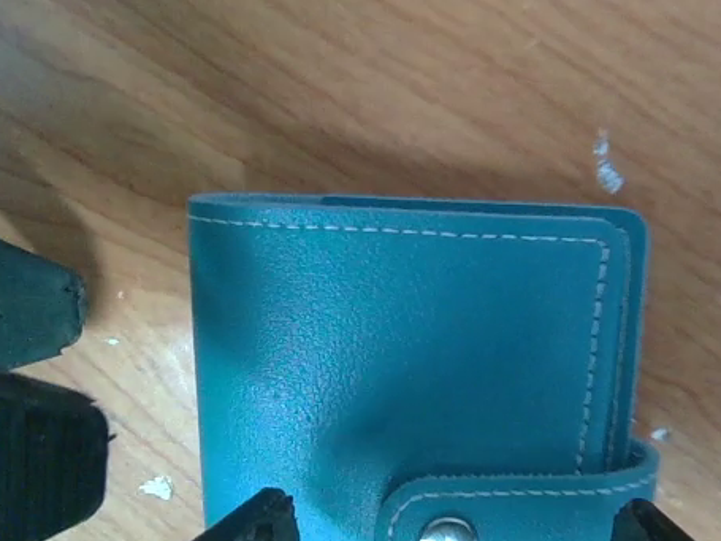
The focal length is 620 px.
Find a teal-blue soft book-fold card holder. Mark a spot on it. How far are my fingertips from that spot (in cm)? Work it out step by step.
Where the fingertips would meet: at (460, 519), depth ≈ 9.6 cm
Teal-blue soft book-fold card holder: at (414, 362), depth ≈ 9.8 cm
Forward = object depth - fingertip depth = 9.8 - 9.6 = 0.2 cm
Right of the fingertips ≈ -0.7 cm
Down from the fingertips ≈ -2.4 cm
Straight-line distance = √(forward² + right² + down²) = √(0.2² + (-0.7)² + (-2.4)²) = 2.5 cm
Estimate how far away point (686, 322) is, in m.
0.111
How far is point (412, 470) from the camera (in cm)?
10.1
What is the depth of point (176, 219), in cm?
12.0
